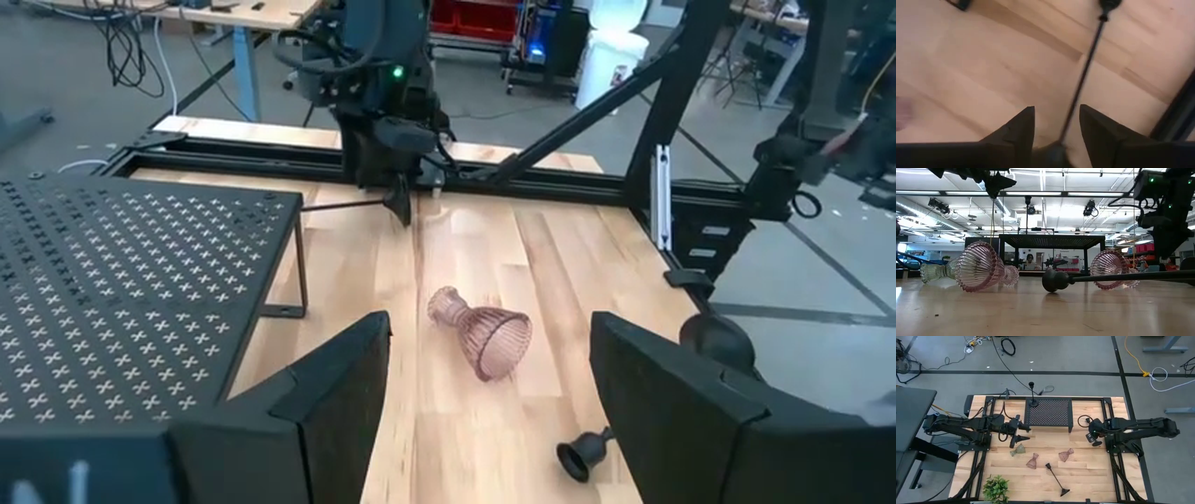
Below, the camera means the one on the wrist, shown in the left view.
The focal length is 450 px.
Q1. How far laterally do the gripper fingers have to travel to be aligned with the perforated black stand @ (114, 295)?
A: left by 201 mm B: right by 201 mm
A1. A

